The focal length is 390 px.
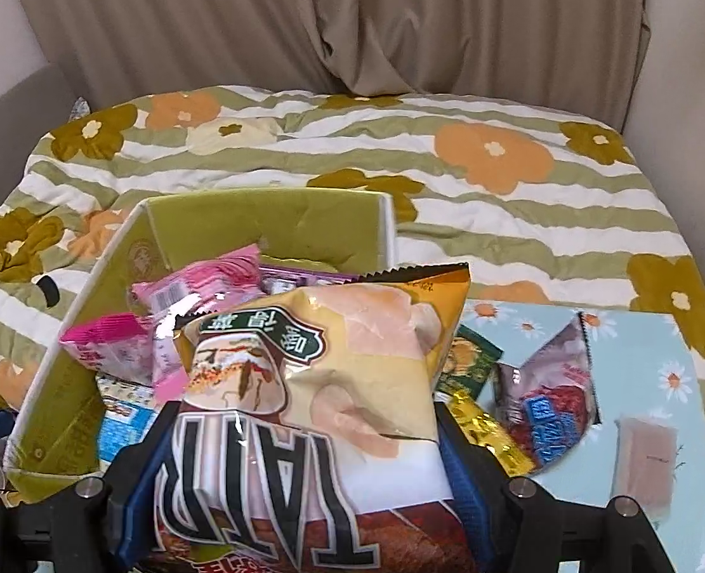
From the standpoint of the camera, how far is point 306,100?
3.696 ft

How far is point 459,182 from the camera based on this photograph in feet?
2.692

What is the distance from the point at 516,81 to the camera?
1.104 meters

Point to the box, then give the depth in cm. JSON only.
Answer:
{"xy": [275, 217], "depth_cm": 36.0}

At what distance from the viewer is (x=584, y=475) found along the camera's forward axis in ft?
0.901

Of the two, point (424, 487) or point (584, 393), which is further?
point (584, 393)

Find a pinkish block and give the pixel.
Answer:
[645, 466]

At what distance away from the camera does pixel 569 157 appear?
842mm

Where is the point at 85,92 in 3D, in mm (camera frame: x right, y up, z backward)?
(-980, 768, -1101)

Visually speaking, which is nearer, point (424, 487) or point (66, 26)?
point (424, 487)

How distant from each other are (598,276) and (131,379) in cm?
75.1

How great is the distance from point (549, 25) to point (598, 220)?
691 millimetres

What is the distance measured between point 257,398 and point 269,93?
130.6cm

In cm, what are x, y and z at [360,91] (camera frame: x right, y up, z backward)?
(4.0, 59.7, -109.9)

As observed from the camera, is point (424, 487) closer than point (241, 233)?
Yes

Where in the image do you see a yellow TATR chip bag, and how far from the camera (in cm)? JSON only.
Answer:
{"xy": [320, 401], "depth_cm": 8.5}

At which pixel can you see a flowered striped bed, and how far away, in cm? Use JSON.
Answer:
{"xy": [429, 160], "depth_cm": 86.2}

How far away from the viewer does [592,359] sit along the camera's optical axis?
1.144 feet

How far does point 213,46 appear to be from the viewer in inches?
40.19

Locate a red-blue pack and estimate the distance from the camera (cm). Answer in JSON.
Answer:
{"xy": [553, 396], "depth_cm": 25.6}

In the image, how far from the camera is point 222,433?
0.242 ft

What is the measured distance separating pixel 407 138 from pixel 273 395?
36.33 inches
